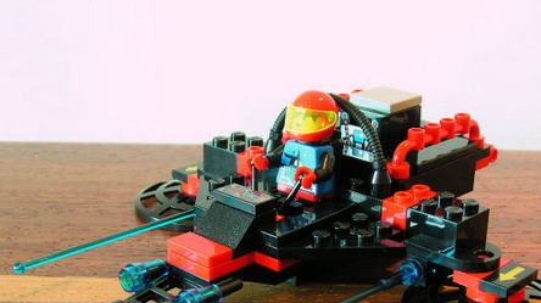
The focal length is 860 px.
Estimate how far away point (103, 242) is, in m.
0.245
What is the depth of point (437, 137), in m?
0.257
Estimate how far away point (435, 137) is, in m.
0.257
